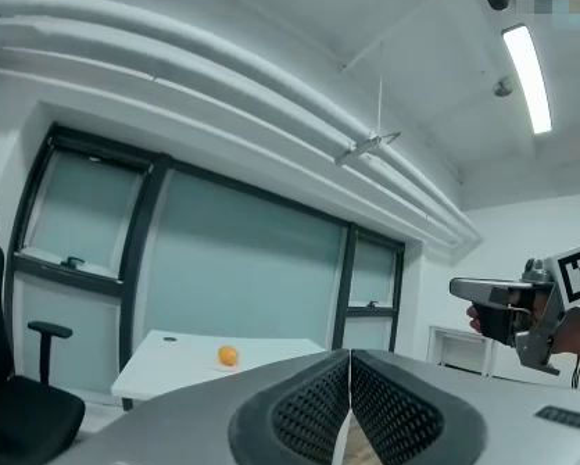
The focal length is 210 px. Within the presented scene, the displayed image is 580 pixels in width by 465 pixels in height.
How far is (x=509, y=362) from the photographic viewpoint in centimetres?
141.9

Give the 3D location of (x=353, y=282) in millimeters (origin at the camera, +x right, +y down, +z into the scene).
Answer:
(662, 540, 2124)

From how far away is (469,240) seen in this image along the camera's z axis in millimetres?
2462

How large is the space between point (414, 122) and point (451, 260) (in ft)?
7.298

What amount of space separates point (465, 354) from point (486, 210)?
2.315 m

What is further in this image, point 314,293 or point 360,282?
point 360,282

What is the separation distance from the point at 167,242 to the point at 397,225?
2115 millimetres

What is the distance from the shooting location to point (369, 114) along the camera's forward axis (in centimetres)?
189.4

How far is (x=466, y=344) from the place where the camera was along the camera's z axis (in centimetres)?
204.8

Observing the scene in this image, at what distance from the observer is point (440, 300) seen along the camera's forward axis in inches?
93.93

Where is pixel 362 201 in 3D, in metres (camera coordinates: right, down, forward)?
(0.666, -0.294, 1.856)

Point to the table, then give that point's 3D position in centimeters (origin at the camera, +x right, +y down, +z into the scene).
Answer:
(179, 369), at (-41.8, 47.0, 65.7)

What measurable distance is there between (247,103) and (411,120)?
7.404 feet

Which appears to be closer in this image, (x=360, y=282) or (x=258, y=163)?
(x=258, y=163)

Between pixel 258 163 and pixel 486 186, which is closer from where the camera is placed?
pixel 258 163

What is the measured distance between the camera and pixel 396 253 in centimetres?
247.2

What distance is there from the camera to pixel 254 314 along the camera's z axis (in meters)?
1.653

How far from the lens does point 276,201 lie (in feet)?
5.931

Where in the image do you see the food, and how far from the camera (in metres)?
[226,356], 0.774 metres
